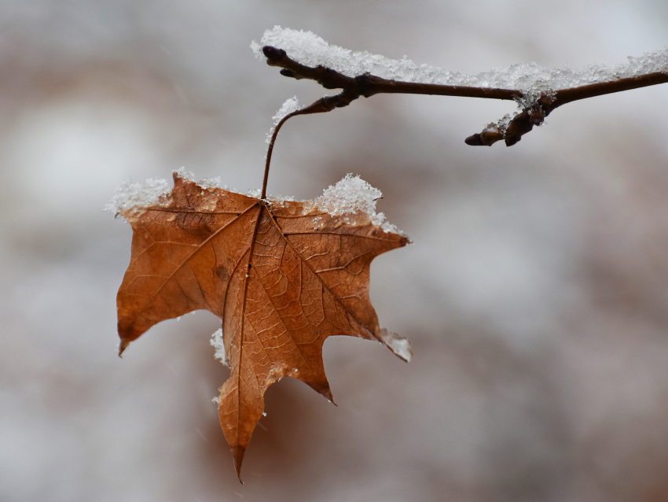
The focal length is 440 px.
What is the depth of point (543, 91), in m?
0.131
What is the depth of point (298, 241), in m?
0.148
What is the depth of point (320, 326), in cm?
15.1
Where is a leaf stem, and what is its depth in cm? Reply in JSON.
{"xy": [304, 111], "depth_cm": 13.7}
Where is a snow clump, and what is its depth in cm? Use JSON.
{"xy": [354, 201], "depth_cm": 14.0}
